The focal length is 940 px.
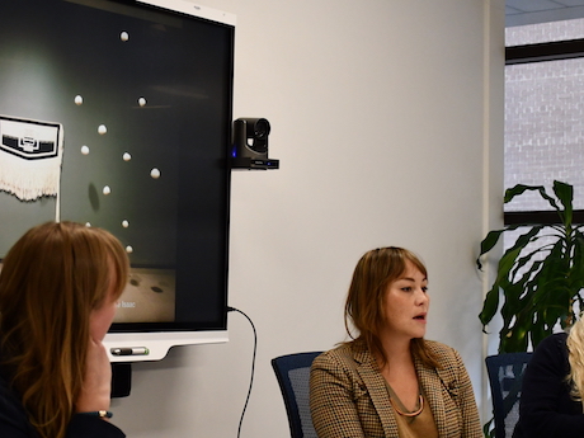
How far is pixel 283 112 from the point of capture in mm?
4400

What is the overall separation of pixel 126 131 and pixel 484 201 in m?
3.10

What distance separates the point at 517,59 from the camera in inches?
244

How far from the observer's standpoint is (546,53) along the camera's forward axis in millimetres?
6082

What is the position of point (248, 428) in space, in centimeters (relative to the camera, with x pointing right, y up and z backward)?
(-20, -94, -422)

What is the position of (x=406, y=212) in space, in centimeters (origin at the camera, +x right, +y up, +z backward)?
(63, 3, -519)

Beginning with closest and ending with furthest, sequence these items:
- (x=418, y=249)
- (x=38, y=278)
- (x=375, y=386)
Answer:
(x=38, y=278) → (x=375, y=386) → (x=418, y=249)

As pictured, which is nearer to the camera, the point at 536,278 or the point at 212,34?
the point at 212,34

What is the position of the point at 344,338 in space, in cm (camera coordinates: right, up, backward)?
(26, -60, -476)

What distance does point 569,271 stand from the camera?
17.6ft

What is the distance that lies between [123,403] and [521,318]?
2.60 meters

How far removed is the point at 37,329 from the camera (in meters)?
1.55

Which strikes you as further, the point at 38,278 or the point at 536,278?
the point at 536,278

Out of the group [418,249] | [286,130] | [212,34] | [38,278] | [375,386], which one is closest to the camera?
[38,278]

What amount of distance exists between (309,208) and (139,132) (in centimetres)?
132

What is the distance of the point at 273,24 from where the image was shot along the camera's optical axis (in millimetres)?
4375

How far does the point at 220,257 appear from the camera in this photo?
3.70 m

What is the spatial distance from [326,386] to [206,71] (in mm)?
1456

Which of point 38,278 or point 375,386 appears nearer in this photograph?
point 38,278

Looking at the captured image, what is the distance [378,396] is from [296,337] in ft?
5.55

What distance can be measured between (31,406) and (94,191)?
1.77m

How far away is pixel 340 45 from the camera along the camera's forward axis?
189 inches

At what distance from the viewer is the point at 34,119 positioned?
3105 millimetres
